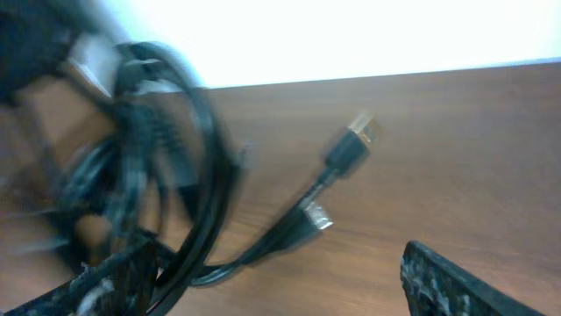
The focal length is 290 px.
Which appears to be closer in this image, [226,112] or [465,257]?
[465,257]

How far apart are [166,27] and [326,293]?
0.725 metres

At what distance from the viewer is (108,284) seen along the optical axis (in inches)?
2.77

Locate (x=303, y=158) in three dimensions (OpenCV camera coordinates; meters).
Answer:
(0.047, 0.003, 0.524)

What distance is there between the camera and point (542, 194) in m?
0.356

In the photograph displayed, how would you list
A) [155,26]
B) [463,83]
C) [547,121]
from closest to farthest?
[547,121] < [463,83] < [155,26]

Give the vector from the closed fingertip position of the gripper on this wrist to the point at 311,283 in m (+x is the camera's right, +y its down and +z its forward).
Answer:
(0.043, 0.127, 0.266)

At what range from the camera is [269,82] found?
756 millimetres

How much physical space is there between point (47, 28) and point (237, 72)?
0.698m

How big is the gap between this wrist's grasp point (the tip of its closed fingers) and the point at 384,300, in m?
0.290

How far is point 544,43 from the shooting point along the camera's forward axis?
19.72 inches

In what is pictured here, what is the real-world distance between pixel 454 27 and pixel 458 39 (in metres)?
0.025

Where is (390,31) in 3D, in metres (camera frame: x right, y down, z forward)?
(0.226, -0.252, 0.569)

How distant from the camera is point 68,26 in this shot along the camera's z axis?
9.7cm

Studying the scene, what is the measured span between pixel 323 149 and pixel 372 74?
0.251m

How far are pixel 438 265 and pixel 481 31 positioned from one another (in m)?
0.610

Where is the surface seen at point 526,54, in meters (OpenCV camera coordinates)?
(0.459, -0.188, 0.522)

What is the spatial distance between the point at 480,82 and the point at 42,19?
0.640 metres

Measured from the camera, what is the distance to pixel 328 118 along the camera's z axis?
1.916ft

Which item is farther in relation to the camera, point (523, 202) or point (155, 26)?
point (155, 26)

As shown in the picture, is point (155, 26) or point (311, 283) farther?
point (155, 26)

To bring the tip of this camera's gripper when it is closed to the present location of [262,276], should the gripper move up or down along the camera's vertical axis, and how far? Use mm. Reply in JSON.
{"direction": "down", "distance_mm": 127}

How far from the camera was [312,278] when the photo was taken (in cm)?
36.5

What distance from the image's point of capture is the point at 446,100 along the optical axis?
0.522 meters

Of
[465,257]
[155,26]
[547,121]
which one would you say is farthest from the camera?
[155,26]

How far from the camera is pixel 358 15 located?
56.6 cm

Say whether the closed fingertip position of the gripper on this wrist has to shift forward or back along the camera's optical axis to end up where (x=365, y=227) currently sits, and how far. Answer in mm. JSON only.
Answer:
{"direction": "forward", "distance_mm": 299}
